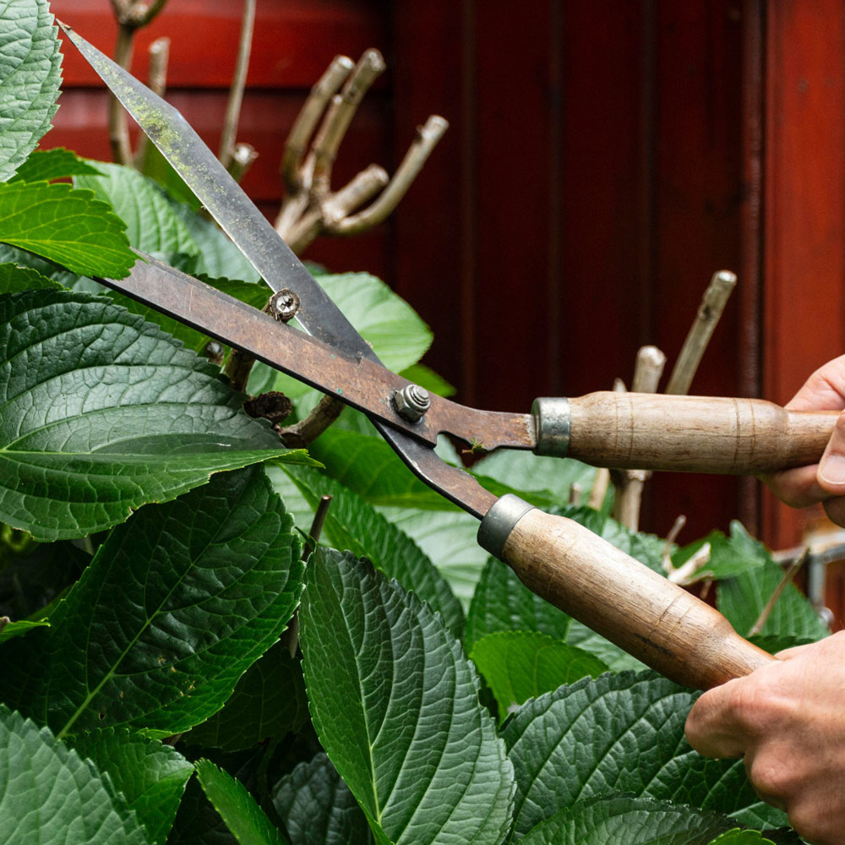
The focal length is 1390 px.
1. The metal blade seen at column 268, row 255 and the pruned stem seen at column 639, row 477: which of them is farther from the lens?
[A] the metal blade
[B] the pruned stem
[B] the pruned stem
